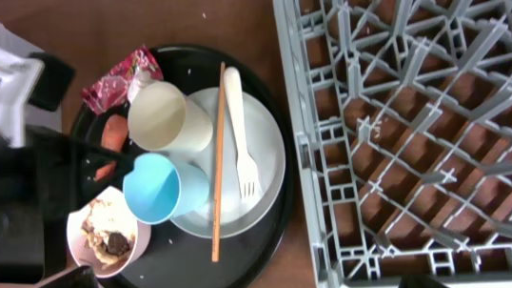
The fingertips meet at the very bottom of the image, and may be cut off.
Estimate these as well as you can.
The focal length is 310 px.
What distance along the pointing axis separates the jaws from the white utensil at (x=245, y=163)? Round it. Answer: 29 centimeters
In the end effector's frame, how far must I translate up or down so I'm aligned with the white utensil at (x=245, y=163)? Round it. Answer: 8 centimeters down
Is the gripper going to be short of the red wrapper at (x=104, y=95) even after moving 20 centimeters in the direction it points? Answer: Yes
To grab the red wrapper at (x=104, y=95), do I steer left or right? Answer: Left
